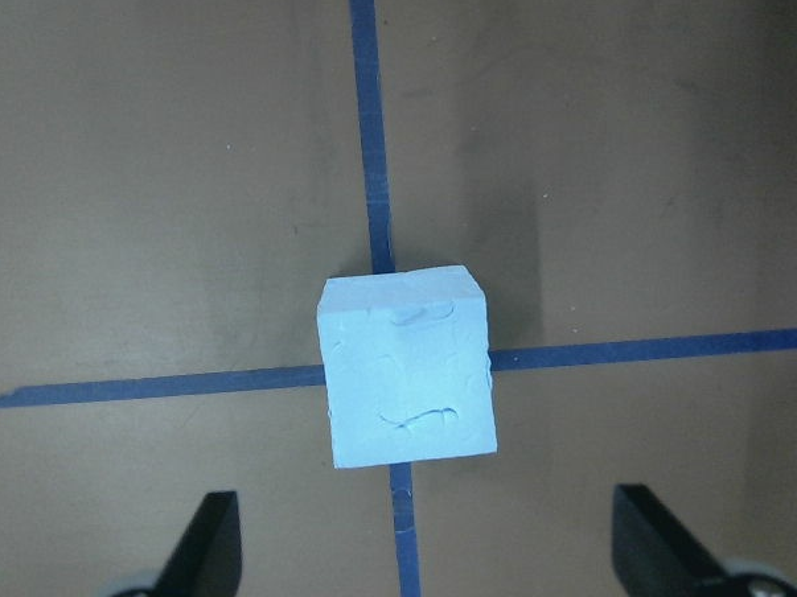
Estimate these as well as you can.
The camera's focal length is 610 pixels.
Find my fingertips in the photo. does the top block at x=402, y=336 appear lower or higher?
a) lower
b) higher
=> b
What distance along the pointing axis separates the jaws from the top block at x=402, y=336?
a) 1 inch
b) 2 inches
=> b
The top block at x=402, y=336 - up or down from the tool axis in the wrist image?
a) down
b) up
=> b
